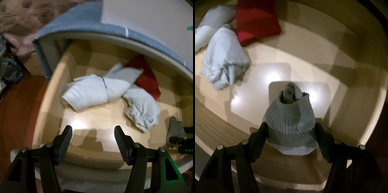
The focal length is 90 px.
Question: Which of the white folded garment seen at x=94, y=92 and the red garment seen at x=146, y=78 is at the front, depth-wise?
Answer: The white folded garment.

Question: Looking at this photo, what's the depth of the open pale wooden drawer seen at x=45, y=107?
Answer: Approx. 12.5 cm.

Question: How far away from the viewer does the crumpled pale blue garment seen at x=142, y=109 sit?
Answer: Approx. 18.4 cm.

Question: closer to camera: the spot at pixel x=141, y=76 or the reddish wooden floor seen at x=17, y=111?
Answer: The spot at pixel x=141, y=76.

